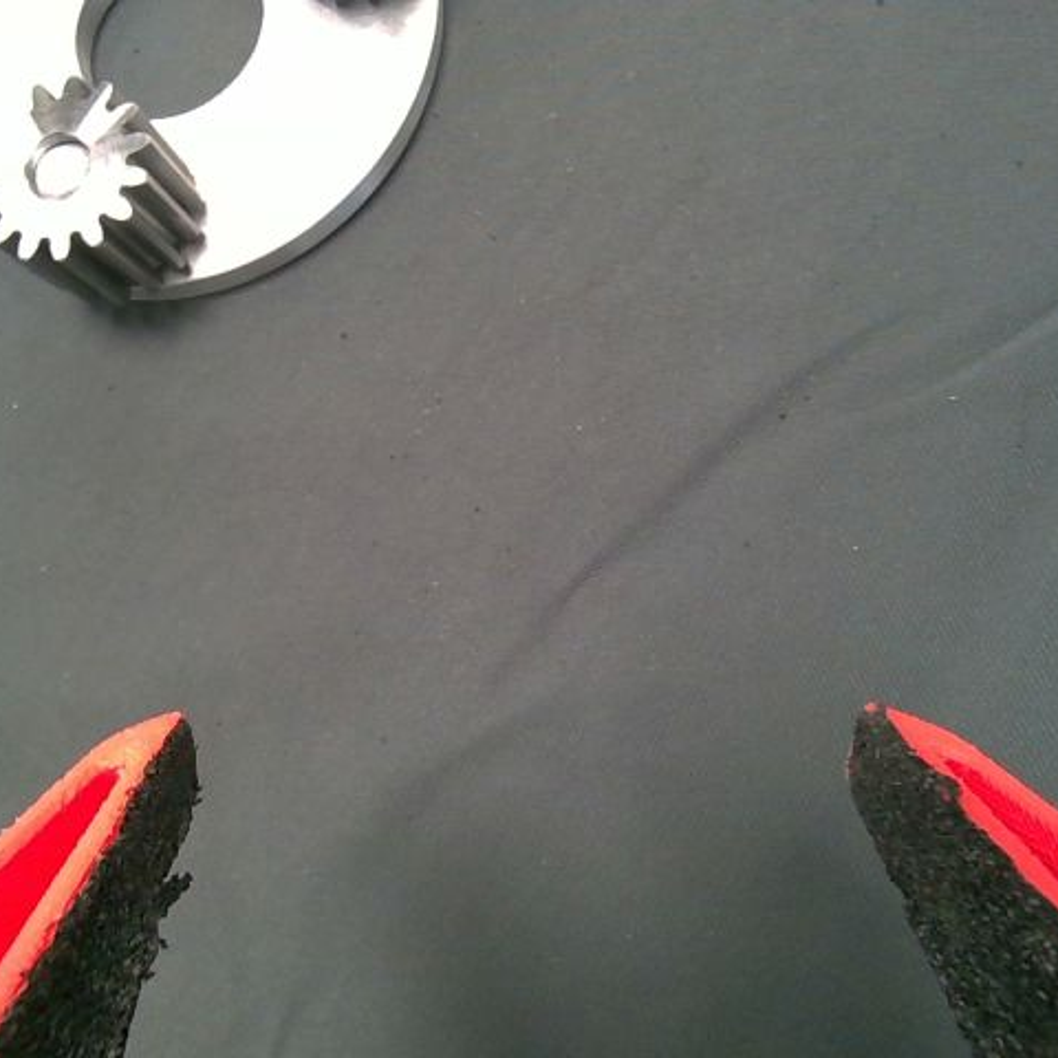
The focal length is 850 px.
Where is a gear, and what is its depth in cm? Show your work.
Location: (102, 192)
Edges: (59, 268), (145, 119)
Apparent size = √((145 − 59)² + (268 − 119)²) = 172 px
Actual size ≈ 3.7 cm
Depth = focal length × actual size ÷ apparent size = 850 × 3.7 ÷ 172 = 18.3 cm
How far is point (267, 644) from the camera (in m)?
0.19
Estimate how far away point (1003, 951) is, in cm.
7.1
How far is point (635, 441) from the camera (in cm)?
18.5
